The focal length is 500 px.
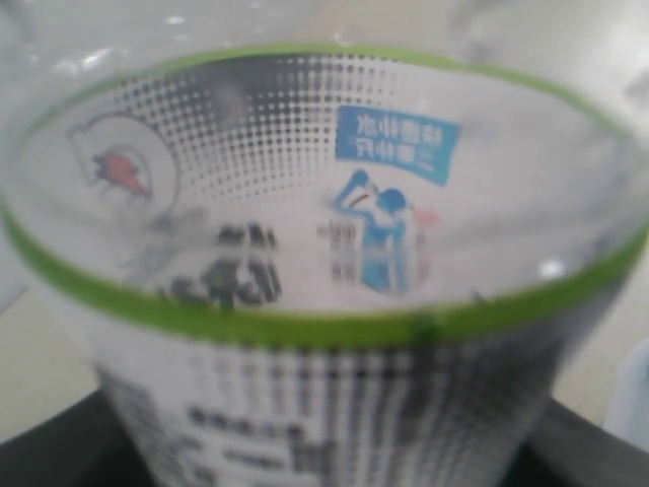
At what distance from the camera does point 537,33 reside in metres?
0.37

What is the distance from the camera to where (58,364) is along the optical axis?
24.1 cm

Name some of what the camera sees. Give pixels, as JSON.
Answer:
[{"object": "bottle", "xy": [325, 255]}]

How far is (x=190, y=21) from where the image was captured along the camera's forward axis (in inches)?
15.46

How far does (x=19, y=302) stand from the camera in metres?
0.29

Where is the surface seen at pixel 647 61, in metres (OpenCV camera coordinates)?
(0.196, -0.096, 0.304)

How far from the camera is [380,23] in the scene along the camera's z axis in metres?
0.46

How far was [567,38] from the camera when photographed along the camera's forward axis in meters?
0.35

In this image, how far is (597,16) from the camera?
1.182ft

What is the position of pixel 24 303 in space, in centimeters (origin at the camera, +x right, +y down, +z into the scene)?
(-16.9, 4.7, 28.6)

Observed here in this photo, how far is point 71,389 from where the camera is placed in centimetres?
22.7

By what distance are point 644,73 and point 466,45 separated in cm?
12.6

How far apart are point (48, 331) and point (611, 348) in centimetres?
25.8
